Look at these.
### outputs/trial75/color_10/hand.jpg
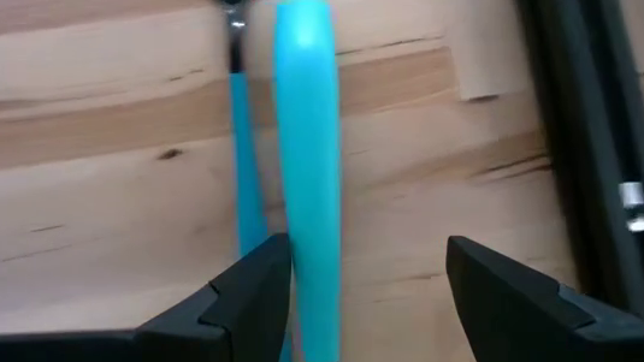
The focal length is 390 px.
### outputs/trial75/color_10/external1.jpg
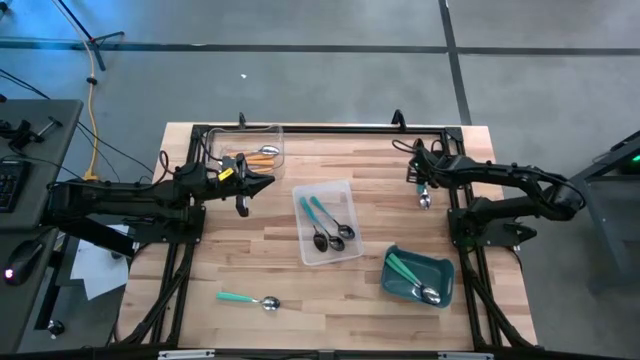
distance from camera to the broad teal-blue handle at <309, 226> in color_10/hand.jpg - 10.8 centimeters.
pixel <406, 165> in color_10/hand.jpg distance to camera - 12.5 centimeters.
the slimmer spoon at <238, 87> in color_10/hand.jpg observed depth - 12.7 centimeters.
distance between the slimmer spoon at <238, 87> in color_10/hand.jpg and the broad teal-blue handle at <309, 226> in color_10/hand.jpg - 5.2 centimeters.
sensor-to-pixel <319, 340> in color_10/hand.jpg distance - 11.2 centimeters.
